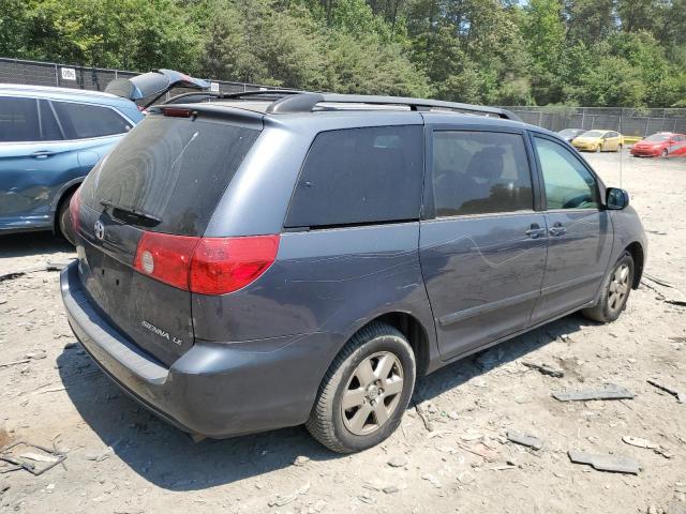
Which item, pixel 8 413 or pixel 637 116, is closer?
pixel 8 413

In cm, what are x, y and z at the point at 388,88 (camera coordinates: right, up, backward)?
(379, 1403, -4672)

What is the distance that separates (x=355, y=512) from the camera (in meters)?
2.61

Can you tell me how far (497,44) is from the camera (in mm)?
60969

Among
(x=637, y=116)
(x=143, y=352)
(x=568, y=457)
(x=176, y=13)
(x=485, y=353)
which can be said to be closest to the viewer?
(x=143, y=352)

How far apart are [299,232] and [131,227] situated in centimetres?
82

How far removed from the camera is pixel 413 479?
288 centimetres

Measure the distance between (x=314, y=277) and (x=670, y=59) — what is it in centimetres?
8592

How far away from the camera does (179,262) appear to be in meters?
2.40

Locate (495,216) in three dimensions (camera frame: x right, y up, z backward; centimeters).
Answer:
(97, 25, -356)

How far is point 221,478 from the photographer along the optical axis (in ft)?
9.10

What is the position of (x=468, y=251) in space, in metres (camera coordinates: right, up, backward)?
(0.74, 0.03, -3.29)

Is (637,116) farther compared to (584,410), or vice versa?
(637,116)

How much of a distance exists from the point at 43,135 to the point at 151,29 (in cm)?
2329

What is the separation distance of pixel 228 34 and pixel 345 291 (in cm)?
3354

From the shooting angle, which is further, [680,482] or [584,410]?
[584,410]

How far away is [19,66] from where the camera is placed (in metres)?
15.2

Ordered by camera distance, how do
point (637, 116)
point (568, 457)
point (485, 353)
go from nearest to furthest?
point (568, 457), point (485, 353), point (637, 116)

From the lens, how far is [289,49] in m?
36.9

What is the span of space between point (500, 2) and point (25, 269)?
68487mm

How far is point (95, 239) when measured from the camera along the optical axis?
2.94m

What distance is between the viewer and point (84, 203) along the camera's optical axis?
3.21m

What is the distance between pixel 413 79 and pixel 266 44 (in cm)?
1945
